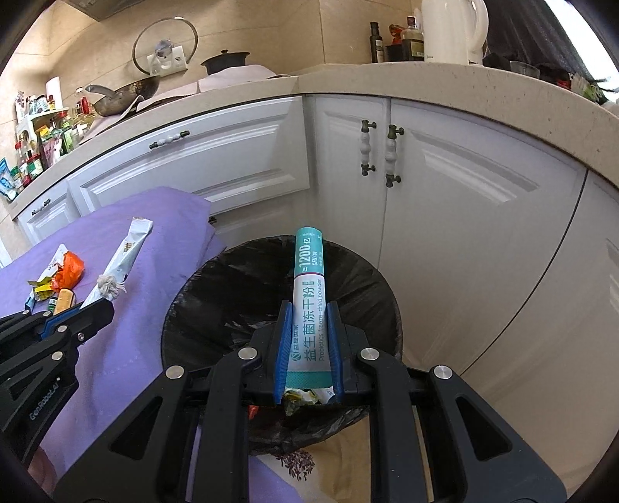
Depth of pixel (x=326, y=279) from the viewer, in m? 0.333
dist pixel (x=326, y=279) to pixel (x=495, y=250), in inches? 9.7
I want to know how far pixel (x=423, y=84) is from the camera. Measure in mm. 240
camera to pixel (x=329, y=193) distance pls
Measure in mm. 726
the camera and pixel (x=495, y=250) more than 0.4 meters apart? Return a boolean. false
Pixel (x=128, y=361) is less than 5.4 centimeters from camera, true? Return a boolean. false
